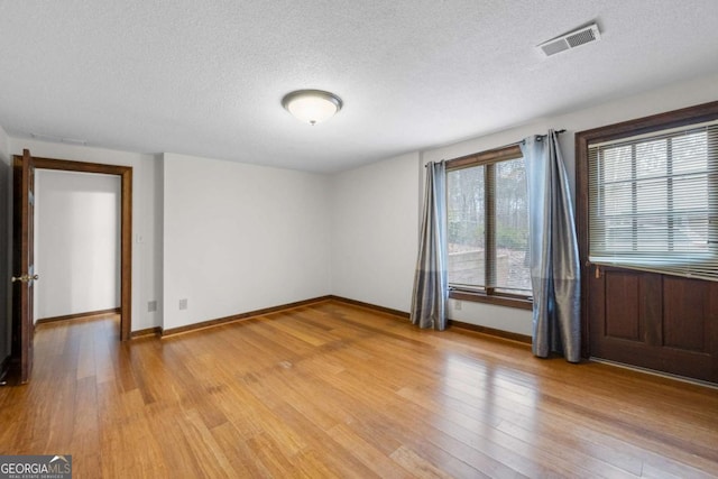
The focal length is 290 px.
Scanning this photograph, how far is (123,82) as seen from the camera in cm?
215

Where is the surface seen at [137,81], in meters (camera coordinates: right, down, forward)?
(-1.62, -1.16, 2.13)

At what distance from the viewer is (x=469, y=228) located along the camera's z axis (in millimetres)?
3854

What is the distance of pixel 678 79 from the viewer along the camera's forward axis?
230 centimetres

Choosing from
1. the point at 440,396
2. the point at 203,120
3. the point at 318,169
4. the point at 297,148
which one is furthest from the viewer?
the point at 318,169

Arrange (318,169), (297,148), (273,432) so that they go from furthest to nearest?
(318,169)
(297,148)
(273,432)

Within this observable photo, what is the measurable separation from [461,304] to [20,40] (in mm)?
4478

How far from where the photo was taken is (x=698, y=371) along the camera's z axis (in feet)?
7.77

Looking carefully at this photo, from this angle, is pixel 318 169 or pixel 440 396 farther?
pixel 318 169

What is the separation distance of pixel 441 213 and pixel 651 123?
2142 millimetres

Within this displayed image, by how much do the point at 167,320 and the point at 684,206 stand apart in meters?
5.60

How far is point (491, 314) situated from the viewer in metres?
3.61

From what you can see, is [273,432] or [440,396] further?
[440,396]

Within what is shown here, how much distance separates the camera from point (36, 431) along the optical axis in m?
1.91

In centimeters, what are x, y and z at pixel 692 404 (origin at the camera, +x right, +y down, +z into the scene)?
(242, 119, 211)

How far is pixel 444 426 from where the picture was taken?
192 cm

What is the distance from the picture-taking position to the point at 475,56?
6.24ft

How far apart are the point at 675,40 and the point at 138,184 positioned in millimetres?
5436

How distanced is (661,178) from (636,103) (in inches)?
27.8

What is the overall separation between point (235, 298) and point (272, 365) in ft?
6.39

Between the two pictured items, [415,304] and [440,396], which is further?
[415,304]

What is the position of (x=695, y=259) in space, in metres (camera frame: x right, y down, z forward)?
(2.73, 0.16, 2.36)

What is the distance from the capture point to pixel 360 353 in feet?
10.3
